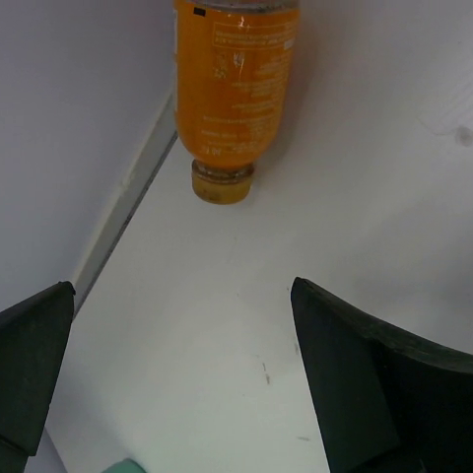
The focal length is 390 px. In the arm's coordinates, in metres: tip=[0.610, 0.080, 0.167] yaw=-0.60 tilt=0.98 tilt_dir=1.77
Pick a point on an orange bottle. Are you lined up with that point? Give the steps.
Orange bottle: pixel (232, 43)
Where the gripper would land if it went straight down: (346, 231)
Gap right in the picture ≈ -0.027 m
Gap up in the picture ≈ 0.099 m
Picture right, in the arm's axes = (cos(yaw), sin(yaw)) = (cos(-0.60), sin(-0.60)) = (0.825, -0.565)
Picture up, in the arm's axes = (-sin(yaw), cos(yaw)) = (0.565, 0.825)
Move = gap right × picture right + gap up × picture up = -0.027 × (0.825, -0.565) + 0.099 × (0.565, 0.825) = (0.034, 0.097) m
Target = tip + move = (0.610, 0.080) + (0.034, 0.097) = (0.644, 0.177) m
Length of the move = √(0.034² + 0.097²) = 0.103 m
Lined up (within 0.02 m)? 0.103 ≥ 0.02, so no
